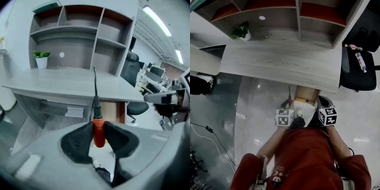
Judging from the image, how far is the spot at 90,125 from the screwdriver @ 98,130? A rough figure will do.
2 cm
How far into the scene is the screwdriver @ 98,130, counting from the camera? A rough figure will do.
10 cm
Say how far the spot at 131,105 is from the spot at 144,100. A rough figure will do.
60 cm
Tell me how much more distant the spot at 131,105 is than the spot at 90,125. A rough figure will do.
57 cm
depth from camera for the spot at 135,68
A rough figure will do.
84 cm
depth from camera for the spot at 89,137
A rough figure will do.
8 cm
